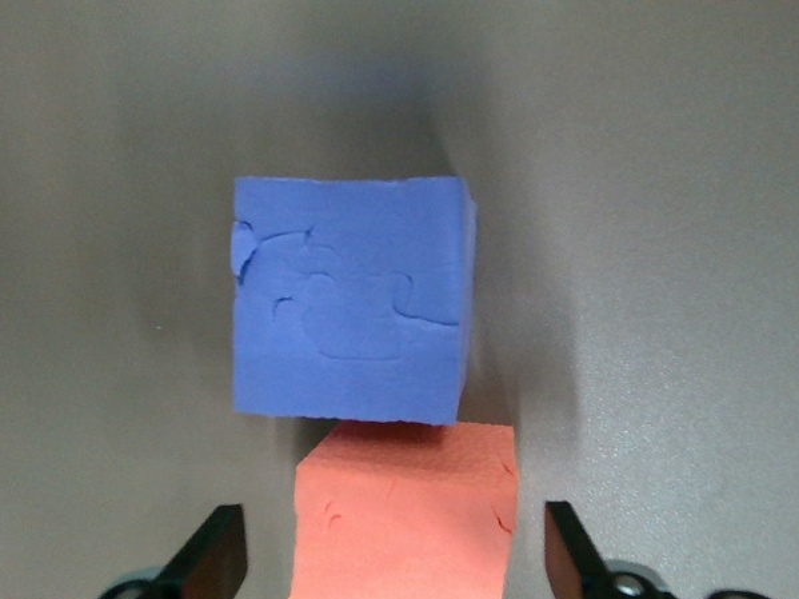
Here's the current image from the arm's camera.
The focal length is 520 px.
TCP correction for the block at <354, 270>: left: 0.8cm; up: 7.6cm
